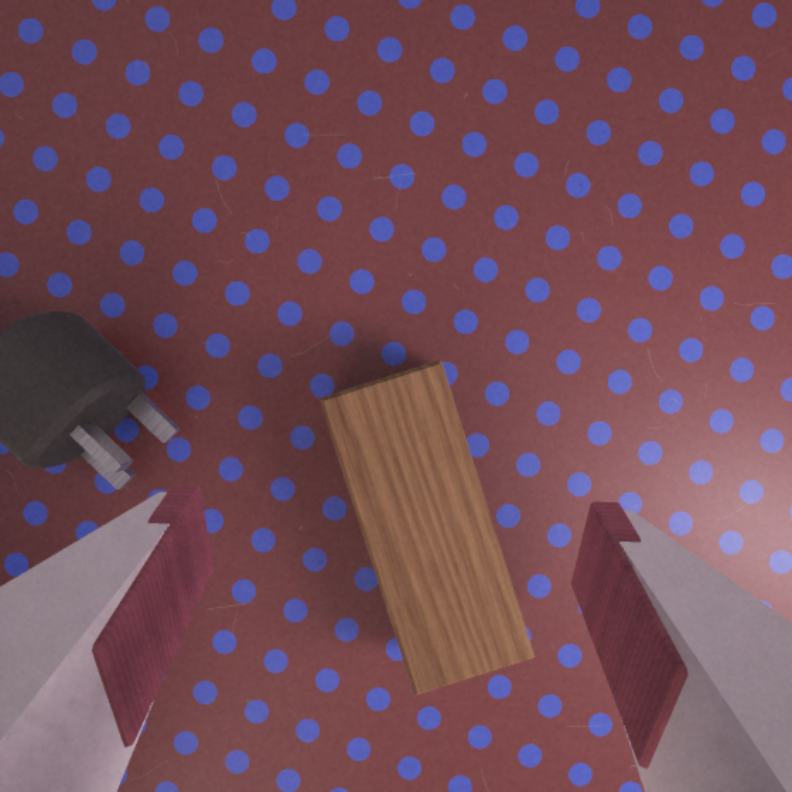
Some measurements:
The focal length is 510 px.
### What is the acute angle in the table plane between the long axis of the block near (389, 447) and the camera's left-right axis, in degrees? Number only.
72

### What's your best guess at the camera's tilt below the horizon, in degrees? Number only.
88

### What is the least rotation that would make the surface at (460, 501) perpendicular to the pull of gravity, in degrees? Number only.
0

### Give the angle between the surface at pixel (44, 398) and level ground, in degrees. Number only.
2

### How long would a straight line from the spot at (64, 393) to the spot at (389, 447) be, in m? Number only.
0.094

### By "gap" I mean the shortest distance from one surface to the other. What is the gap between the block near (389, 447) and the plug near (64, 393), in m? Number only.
0.052

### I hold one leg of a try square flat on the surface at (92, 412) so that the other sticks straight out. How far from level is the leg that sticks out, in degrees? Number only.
1

